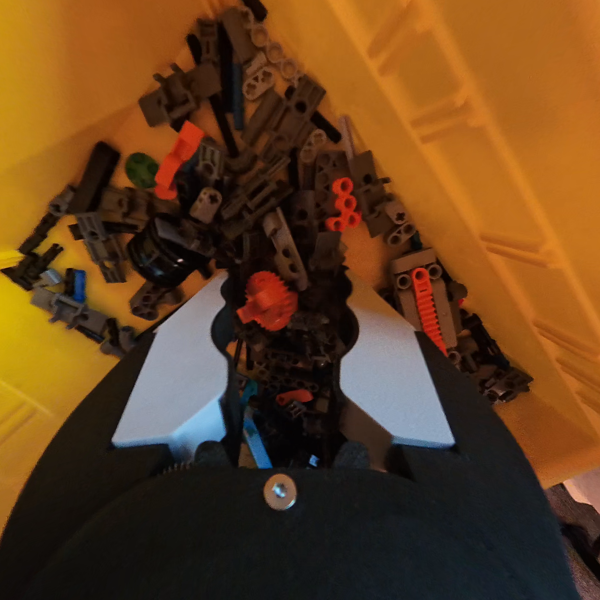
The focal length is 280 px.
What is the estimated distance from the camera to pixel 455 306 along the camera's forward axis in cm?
15.4

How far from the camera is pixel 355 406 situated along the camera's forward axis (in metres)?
0.070

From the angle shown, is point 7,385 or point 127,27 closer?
point 127,27

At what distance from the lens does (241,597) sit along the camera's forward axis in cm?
4.0

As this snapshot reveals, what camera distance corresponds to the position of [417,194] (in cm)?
11.9

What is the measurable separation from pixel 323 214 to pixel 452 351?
0.329ft

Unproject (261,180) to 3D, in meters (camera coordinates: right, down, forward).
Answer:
(-0.017, -0.052, 0.120)

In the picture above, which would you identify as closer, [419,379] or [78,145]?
[419,379]

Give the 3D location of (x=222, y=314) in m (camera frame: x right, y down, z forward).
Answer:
(-0.028, 0.005, 0.101)

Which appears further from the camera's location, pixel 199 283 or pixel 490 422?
pixel 199 283

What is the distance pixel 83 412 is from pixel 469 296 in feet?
0.558

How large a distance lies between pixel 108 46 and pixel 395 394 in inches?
5.54

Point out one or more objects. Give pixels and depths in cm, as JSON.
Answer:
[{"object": "yellow bin", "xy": [497, 70], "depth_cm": 5.7}, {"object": "orange toothed bar", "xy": [428, 309], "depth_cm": 14.8}, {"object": "orange gear", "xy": [267, 302], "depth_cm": 11.5}, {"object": "black wheel", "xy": [159, 255], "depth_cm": 12.1}]

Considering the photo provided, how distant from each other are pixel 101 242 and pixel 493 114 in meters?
0.160

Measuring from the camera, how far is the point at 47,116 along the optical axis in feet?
0.308

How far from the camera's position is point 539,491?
56 millimetres

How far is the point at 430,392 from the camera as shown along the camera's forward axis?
2.91 inches

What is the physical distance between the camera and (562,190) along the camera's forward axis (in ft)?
0.212
